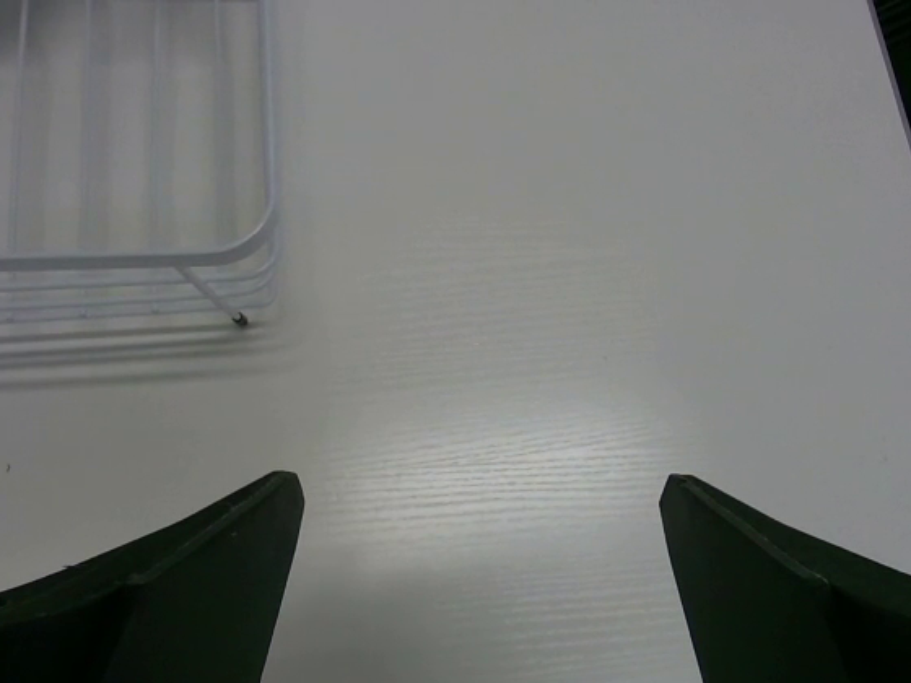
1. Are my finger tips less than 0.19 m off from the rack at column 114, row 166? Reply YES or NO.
NO
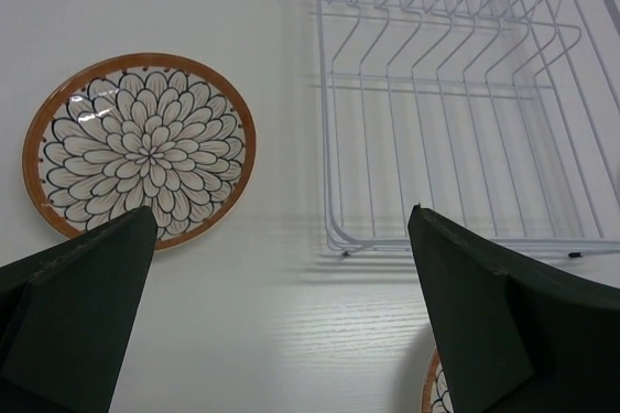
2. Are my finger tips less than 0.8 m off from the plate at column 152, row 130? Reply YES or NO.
YES
